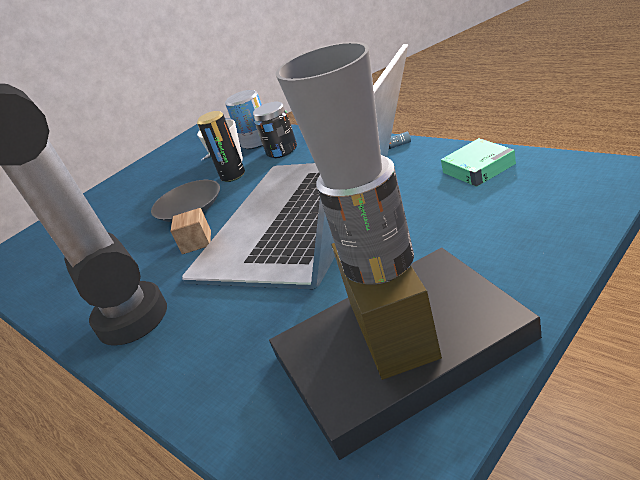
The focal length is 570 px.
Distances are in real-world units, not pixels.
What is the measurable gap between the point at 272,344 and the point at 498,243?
32.8cm

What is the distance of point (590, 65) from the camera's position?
3.29 m

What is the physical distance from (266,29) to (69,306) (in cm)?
314.7

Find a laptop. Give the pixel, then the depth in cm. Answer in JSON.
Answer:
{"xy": [287, 218], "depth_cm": 94.2}

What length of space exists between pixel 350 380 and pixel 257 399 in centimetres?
12.3

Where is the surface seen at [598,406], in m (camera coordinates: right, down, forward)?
(0.740, 0.443, 1.525)

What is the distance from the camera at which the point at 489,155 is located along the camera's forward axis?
0.90m

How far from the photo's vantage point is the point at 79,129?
3.41 meters

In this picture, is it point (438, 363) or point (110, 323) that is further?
point (110, 323)

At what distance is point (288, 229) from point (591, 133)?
2251 mm

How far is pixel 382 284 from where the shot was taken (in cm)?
55.9

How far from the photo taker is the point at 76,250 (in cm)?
73.6

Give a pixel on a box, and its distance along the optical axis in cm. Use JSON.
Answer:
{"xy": [353, 375], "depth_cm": 59.8}

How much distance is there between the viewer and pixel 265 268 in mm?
841

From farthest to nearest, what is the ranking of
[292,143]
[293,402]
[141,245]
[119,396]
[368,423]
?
[292,143] > [141,245] > [119,396] > [293,402] > [368,423]

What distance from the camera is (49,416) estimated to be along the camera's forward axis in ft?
6.84

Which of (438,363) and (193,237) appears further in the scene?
(193,237)

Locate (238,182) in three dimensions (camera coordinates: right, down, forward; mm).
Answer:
(-162, -114, 1139)

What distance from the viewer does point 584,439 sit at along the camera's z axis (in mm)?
1460
